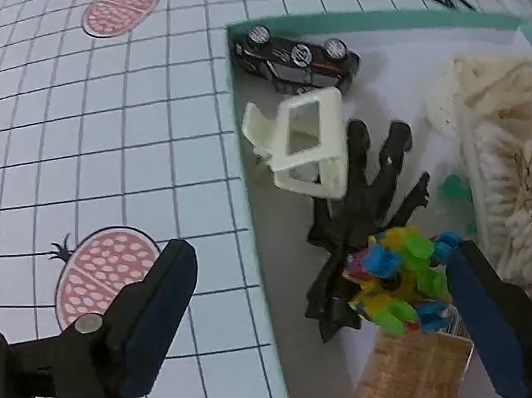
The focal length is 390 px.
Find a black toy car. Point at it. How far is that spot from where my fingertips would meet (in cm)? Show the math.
Where the fingertips would meet: pixel (318, 244), depth ≈ 13.1 cm
Black toy car: pixel (297, 67), depth ≈ 21.0 cm
Ahead = object depth - fingertip depth = 21.0 - 13.1 = 7.9 cm
Right of the fingertips ≈ -1.2 cm
Down from the fingertips ≈ -7.7 cm
Distance = √(ahead² + right² + down²) = √(7.9² + (-1.2)² + (-7.7)²) = 11.1 cm
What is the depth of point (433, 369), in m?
0.137
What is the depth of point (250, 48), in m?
0.210
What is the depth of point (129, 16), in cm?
25.7
